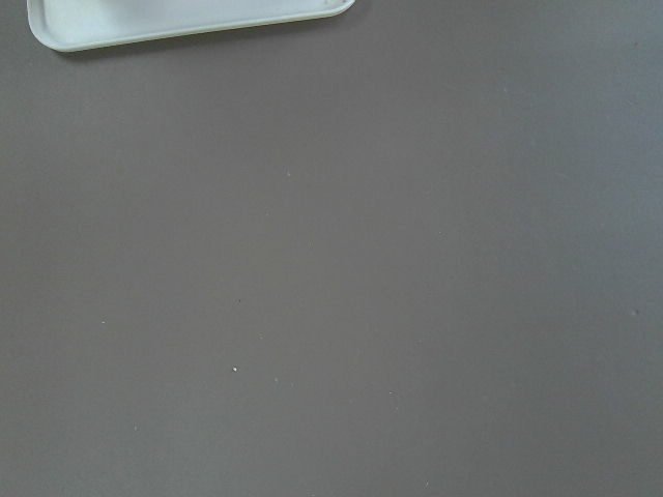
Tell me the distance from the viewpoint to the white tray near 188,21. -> 43.6 cm.
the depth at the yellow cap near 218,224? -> Not in frame.
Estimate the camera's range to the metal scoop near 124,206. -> Can't see any metal scoop.
